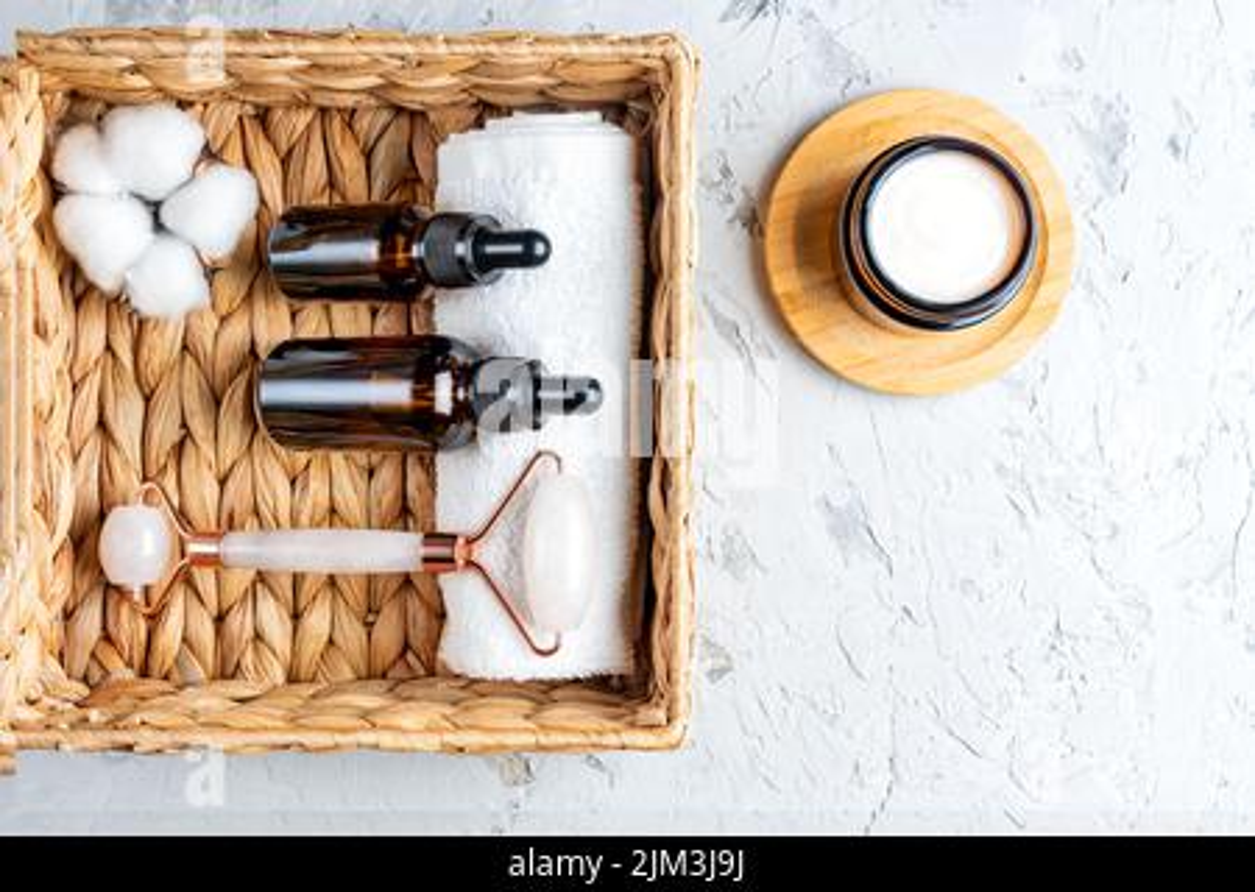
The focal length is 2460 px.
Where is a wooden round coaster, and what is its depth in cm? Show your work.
Location: (826, 280)
Edges: (818, 129), (994, 377)
Span in the image = sqrt((994 - 818)^2 + (377 - 129)^2) = 304 px
Physical span: about 9.4 cm
Distance = focal length * physical span / span in the image = 2460 * 9.4 / 304 = 76.1 cm
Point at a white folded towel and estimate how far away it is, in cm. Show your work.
Location: (564, 338)
Edges: (542, 678), (553, 115)
Span in the image = sqrt((553 - 542)^2 + (678 - 115)^2) = 563 px
Physical span: about 16.7 cm
Distance = focal length * physical span / span in the image = 2460 * 16.7 / 563 = 73.0 cm
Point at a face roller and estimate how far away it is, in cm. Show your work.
Location: (375, 553)
Edges: (101, 547), (592, 553)
Span in the image = sqrt((592 - 101)^2 + (553 - 547)^2) = 491 px
Physical span: about 14.6 cm
Distance = focal length * physical span / span in the image = 2460 * 14.6 / 491 = 73.1 cm
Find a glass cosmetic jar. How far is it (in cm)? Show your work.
Location: (938, 235)
Edges: (852, 291), (1024, 182)
Span in the image = sqrt((1024 - 852)^2 + (291 - 182)^2) = 204 px
Physical span: about 6.0 cm
Distance = focal length * physical span / span in the image = 2460 * 6.0 / 204 = 72.4 cm
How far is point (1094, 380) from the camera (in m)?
0.777
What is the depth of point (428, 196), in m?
0.758
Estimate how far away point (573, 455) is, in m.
0.729
